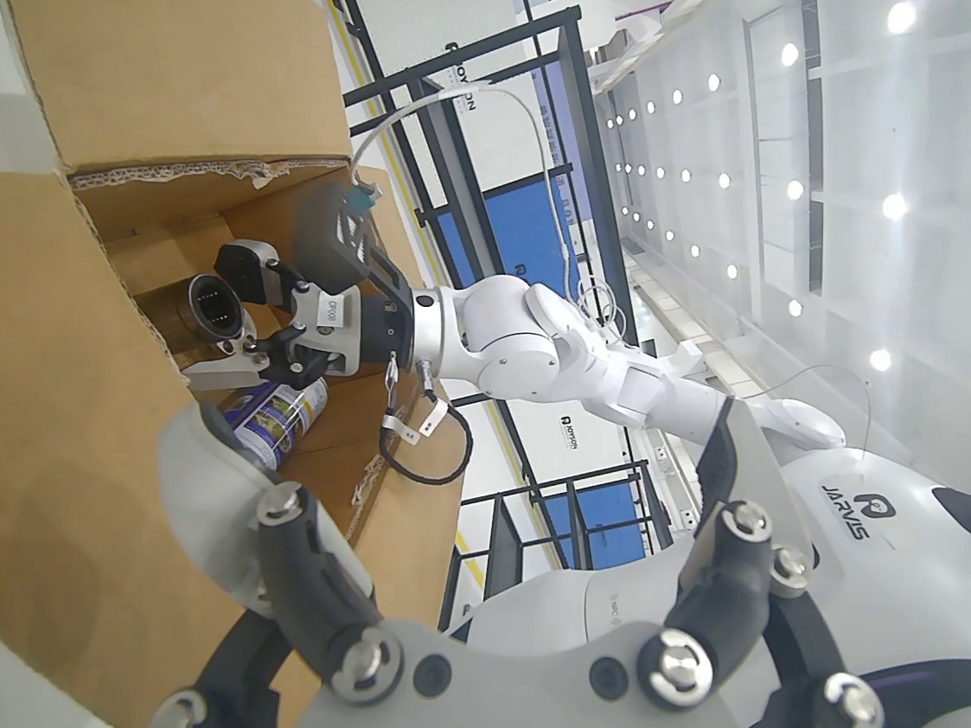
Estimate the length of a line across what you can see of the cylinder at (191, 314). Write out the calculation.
Actual size ≈ 4.8 cm
Opposite edges: (180, 281), (202, 346)
Apparent size = √((202 - 180)² + (346 - 281)²) = 69 px
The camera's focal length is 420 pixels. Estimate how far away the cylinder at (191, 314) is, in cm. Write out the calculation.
Depth = focal length × actual size / apparent size = 420 × 4.8 / 69 = 29.2 cm
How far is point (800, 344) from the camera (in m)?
5.213
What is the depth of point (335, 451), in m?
0.367
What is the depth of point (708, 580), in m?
0.069
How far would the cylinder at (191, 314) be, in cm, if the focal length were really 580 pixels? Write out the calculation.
Depth = focal length × actual size / apparent size = 580 × 4.8 / 69 = 40.3 cm
